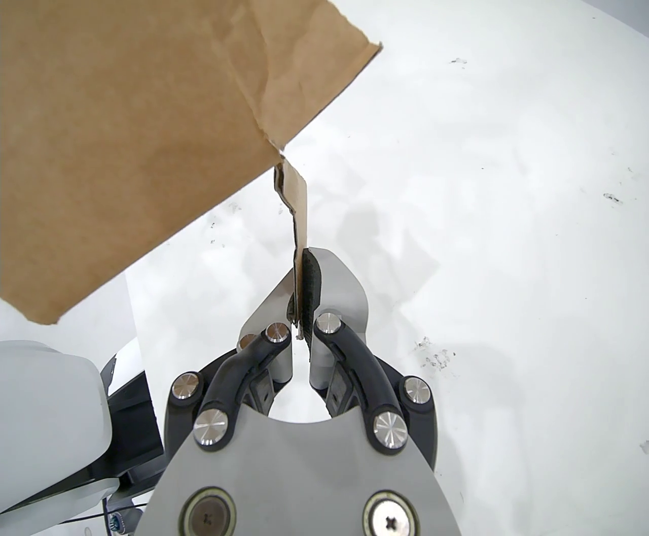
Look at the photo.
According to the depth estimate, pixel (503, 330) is 16.0 cm from the camera.
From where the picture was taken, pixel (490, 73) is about 19.9 cm away.
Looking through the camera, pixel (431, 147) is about 20.9 cm away.
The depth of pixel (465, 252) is 18.1 cm.
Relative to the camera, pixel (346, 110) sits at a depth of 25.6 cm.
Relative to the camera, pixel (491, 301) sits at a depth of 16.7 cm.
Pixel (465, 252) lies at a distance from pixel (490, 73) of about 17.1 cm.
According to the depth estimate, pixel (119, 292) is 143.9 cm from the camera.
